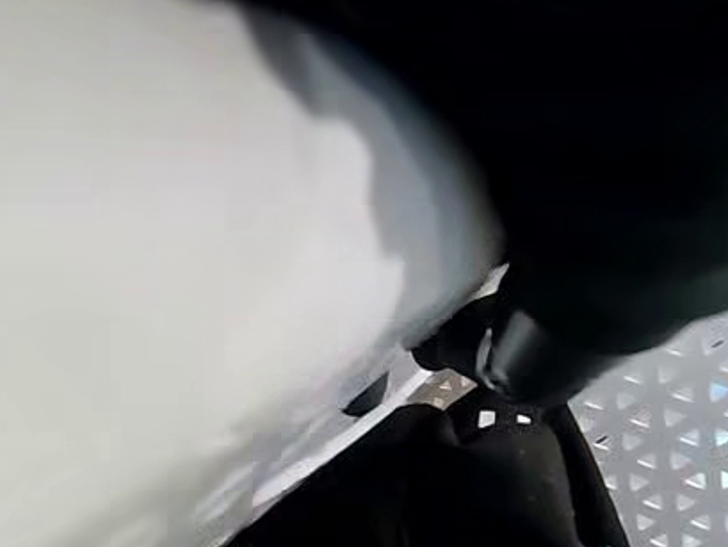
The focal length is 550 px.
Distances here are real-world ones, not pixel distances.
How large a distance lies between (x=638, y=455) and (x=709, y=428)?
0.026 m

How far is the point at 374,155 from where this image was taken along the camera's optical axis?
6.9cm

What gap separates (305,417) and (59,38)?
0.178 feet

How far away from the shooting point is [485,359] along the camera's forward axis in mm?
95

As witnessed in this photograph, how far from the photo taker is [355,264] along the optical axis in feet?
0.231

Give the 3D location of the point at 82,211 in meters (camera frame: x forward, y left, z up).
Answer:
(0.050, 0.025, 0.005)

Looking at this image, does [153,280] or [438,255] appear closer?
[153,280]

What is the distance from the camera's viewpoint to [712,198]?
0.059m

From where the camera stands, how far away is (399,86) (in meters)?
0.070

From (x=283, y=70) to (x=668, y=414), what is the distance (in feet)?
0.679

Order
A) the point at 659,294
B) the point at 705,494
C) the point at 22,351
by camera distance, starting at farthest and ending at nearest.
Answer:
the point at 705,494, the point at 659,294, the point at 22,351

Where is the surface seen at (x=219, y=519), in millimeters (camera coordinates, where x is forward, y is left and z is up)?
(86, 23, -40)

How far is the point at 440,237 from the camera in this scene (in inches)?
3.05

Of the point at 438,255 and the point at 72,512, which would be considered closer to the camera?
the point at 72,512

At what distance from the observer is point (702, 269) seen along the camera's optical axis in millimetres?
67

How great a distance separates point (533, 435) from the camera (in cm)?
15.6

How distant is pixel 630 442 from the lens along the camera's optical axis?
214 millimetres

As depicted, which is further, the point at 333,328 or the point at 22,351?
the point at 333,328

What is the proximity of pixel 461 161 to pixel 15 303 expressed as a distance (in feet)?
0.181

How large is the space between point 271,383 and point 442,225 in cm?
3.1

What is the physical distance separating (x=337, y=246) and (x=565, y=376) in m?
0.046

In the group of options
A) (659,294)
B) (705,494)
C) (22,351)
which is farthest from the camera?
(705,494)

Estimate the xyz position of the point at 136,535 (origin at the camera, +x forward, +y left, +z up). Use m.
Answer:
(0.065, 0.028, -0.032)
